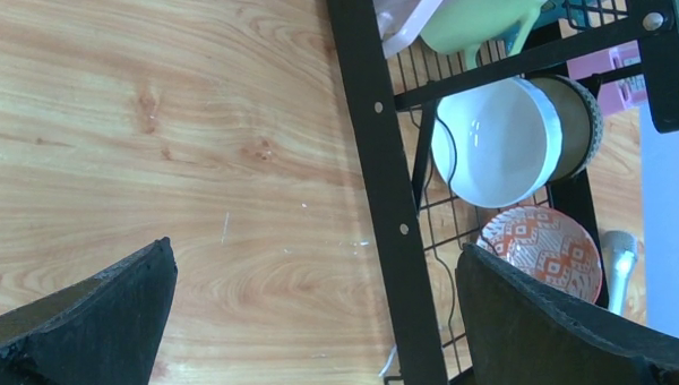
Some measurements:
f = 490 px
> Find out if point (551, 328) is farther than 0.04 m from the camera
Yes.
